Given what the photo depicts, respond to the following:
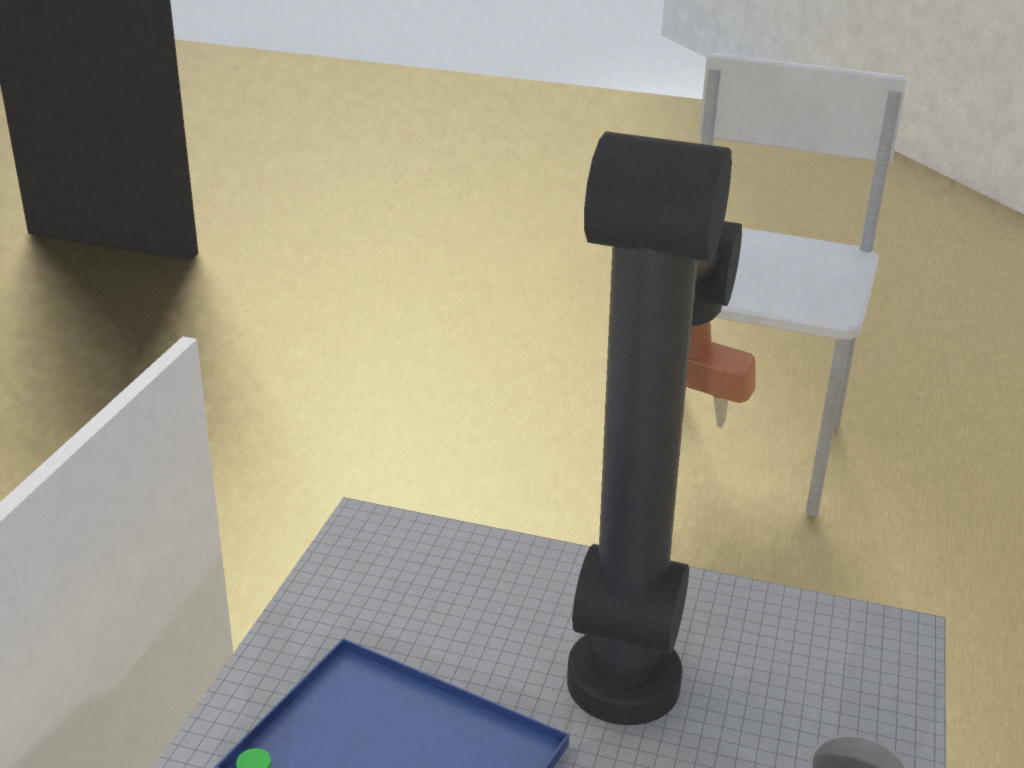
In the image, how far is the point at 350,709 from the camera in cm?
130.9

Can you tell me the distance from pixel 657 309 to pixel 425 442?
192.6cm

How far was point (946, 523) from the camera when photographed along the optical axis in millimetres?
2710

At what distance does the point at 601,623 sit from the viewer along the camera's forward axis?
125.9 cm

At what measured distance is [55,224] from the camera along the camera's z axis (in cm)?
381.6

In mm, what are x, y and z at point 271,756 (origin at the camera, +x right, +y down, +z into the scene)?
(-238, 369, 1252)

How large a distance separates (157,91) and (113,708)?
7.683 feet

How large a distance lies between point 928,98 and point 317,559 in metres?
3.64

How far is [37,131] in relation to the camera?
12.039ft

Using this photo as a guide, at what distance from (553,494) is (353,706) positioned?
1.48 m

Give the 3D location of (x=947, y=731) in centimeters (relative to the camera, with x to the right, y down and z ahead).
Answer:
(75.5, 60.2, 219.0)

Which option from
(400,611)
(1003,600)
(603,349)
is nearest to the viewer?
(400,611)

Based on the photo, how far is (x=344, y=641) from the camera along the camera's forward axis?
4.529 feet

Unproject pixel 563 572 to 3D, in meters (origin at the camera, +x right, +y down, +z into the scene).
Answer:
(0.062, 0.226, 1.515)

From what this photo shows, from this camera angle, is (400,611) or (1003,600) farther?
(1003,600)

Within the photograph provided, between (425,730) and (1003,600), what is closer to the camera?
(425,730)

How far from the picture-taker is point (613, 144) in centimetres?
99.5

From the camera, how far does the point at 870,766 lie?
3.859 ft

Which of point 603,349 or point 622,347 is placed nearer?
point 622,347

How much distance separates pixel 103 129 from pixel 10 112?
0.30 meters

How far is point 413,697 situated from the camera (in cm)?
132.6

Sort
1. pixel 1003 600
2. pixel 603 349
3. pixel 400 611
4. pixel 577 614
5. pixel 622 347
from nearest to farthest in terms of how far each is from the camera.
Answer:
pixel 622 347 < pixel 577 614 < pixel 400 611 < pixel 1003 600 < pixel 603 349

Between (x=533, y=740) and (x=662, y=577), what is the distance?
0.21m
